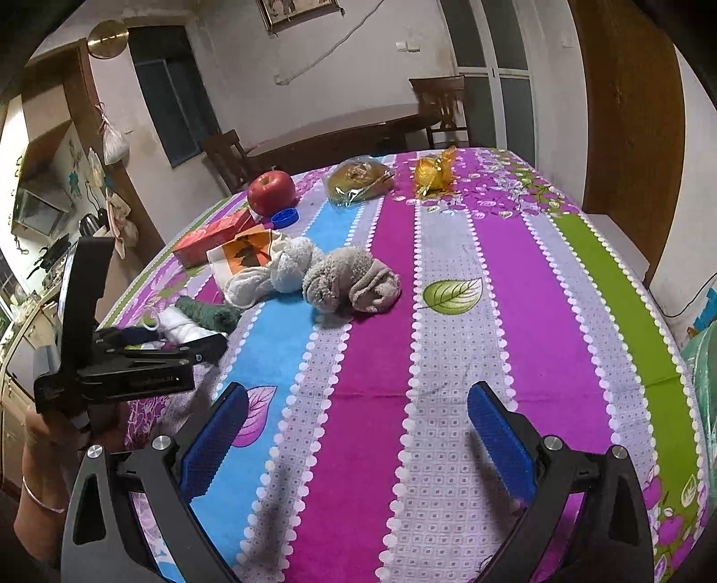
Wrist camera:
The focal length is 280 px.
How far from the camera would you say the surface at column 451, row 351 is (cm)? Approx. 15.6 centimetres.
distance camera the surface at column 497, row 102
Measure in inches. Approx. 63.1 inches.
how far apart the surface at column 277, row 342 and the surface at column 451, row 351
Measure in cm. Approx. 12.1 centimetres.
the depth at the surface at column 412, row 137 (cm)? Approx. 190.0 centimetres.
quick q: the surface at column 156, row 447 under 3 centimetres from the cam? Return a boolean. False
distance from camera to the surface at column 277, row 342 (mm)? Approx. 195 millimetres.
